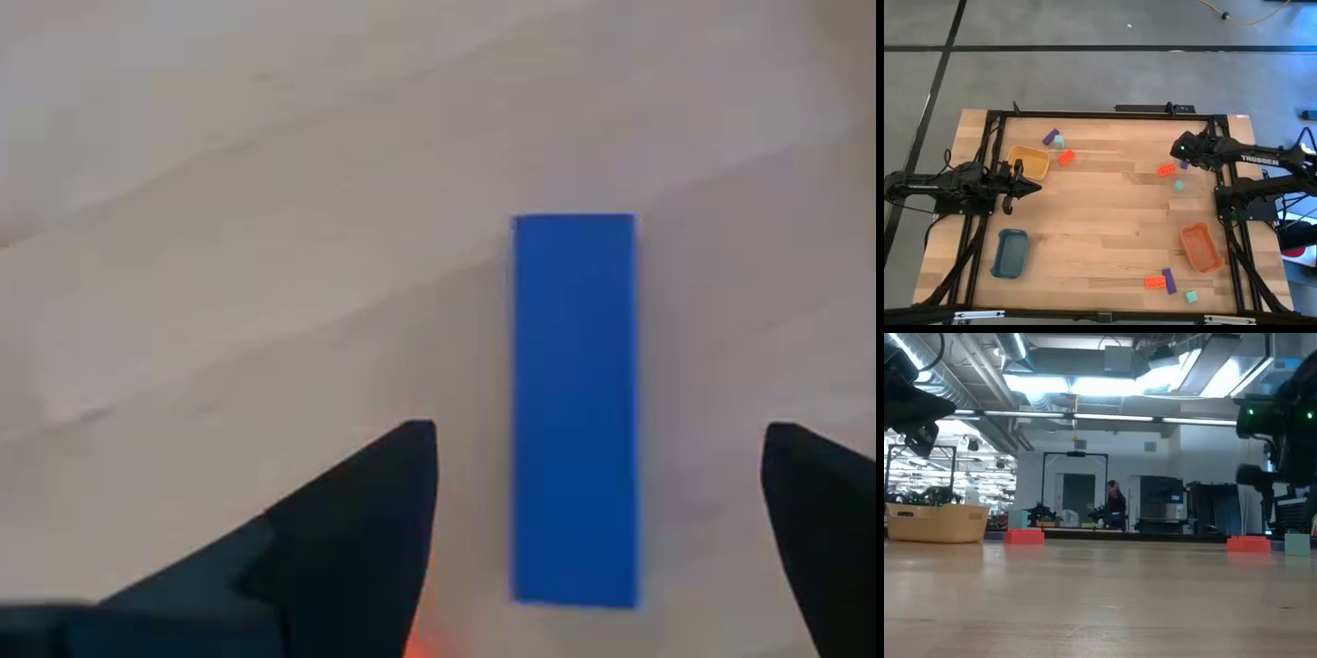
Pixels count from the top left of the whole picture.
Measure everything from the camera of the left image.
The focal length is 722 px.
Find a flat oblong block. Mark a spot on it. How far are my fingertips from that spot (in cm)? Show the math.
Where the fingertips would meet: pixel (611, 445), depth ≈ 10.9 cm
Flat oblong block: pixel (575, 409), depth ≈ 12.6 cm
Ahead = object depth − fingertip depth = 12.6 − 10.9 = 1.7 cm
Right of the fingertips ≈ -0.5 cm
Down from the fingertips ≈ -0.3 cm
Straight-line distance = √(ahead² + right² + down²) = √(1.7² + (-0.5)² + (-0.3)²) = 1.8 cm
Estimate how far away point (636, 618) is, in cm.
12.2
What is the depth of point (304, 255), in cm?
14.0
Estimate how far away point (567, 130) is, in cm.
13.0
